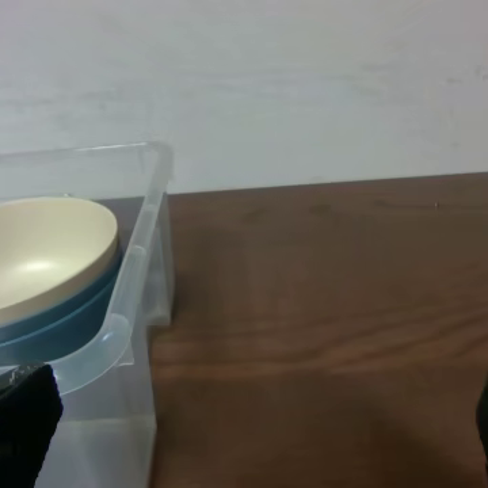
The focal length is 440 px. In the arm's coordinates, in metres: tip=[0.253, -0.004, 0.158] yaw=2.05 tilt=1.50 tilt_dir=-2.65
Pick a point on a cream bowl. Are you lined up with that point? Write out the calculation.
Cream bowl: pixel (11, 256)
Spot straight below the gripper: below the picture
Offset right in the picture ≈ -0.222 m
Offset up in the picture ≈ 0.245 m
Picture right, in the arm's axes = (cos(yaw), sin(yaw)) = (cos(2.05), sin(2.05)) = (-0.461, 0.887)
Picture up, in the arm's axes = (-sin(yaw), cos(yaw)) = (-0.887, -0.461)
Move = offset right × picture right + offset up × picture up = -0.222 × (-0.461, 0.887) + 0.245 × (-0.887, -0.461) = (-0.115, -0.310) m
Target = tip + move = (0.253, -0.004) + (-0.115, -0.310) = (0.138, -0.314) m
Distance to move = √((-0.115)² + (-0.310)²) = 0.331 m
Lined up (within 0.02 m)? 0.331 ≥ 0.02, so no
